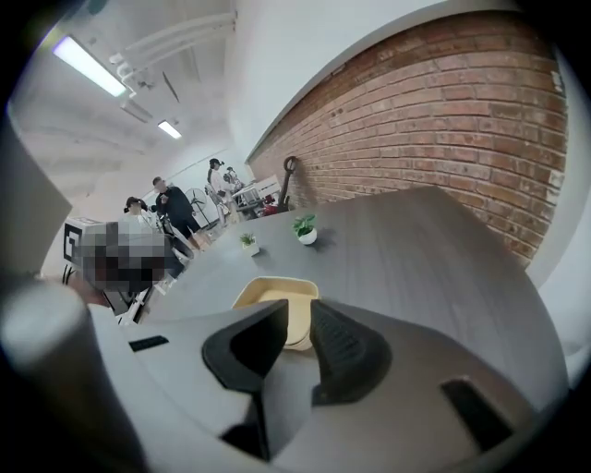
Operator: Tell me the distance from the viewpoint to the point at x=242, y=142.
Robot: 286.3 cm.
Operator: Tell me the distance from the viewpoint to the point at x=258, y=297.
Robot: 28.8 cm.
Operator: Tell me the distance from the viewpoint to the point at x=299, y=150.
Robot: 133.3 cm.
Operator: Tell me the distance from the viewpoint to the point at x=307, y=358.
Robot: 17.7 cm.
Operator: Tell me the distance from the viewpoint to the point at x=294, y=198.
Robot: 222.5 cm.
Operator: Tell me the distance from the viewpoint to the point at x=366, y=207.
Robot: 51.3 cm.
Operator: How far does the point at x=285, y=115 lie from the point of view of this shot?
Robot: 114.4 cm.
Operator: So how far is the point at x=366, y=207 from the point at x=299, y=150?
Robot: 115.1 cm.
